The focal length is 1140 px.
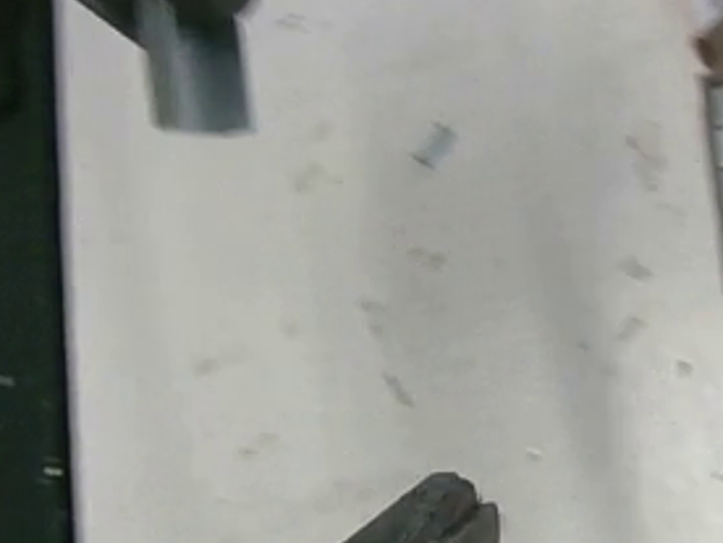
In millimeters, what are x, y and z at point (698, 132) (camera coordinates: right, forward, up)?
(96, 319, 41)

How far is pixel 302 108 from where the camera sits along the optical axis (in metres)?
0.41

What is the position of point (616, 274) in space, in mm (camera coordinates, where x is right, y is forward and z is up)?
(73, 322, 0)

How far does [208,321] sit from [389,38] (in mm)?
113

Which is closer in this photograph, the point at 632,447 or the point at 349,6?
the point at 632,447

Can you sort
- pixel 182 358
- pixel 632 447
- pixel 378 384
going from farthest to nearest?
1. pixel 182 358
2. pixel 378 384
3. pixel 632 447

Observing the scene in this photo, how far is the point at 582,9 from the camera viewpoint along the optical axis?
35.5 centimetres

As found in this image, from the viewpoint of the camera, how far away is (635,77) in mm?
337

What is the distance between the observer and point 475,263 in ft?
1.15

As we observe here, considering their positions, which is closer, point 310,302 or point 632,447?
point 632,447

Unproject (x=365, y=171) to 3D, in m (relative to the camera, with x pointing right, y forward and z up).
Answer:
(0.003, 0.387, 0.032)

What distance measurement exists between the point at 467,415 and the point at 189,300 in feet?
0.40

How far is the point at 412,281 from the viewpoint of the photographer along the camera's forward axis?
14.31 inches

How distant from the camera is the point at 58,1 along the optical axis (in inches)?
19.93

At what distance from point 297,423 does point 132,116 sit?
5.85 inches

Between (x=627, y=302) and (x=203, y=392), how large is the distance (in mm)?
154

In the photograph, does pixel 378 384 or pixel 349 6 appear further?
pixel 349 6

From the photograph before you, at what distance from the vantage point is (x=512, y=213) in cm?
34.8

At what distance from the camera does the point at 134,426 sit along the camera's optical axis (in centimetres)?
41.4

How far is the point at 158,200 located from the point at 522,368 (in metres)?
0.17

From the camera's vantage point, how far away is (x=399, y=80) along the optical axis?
390mm

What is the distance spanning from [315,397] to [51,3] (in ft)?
0.73

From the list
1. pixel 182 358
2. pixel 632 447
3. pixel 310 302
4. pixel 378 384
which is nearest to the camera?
pixel 632 447
